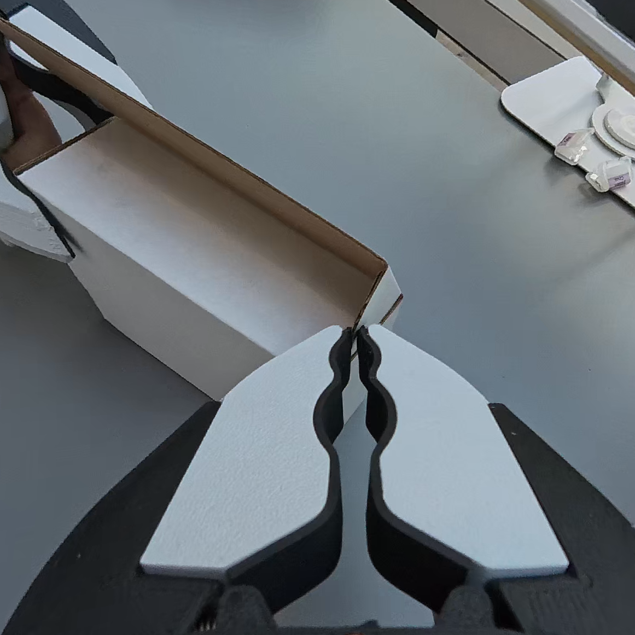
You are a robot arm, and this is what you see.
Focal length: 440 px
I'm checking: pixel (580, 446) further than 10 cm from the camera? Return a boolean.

True

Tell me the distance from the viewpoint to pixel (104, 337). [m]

0.273 m.

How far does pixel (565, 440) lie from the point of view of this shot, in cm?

24.9 cm.

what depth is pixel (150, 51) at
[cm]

43.1 cm.

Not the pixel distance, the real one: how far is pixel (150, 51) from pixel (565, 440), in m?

0.464 m.

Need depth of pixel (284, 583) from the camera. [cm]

6.7 cm.

